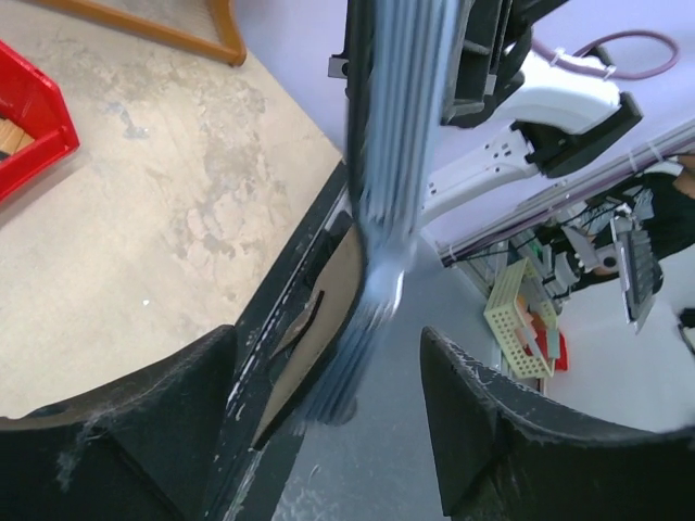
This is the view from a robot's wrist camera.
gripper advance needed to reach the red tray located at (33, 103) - 312 millimeters
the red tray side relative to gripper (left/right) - left
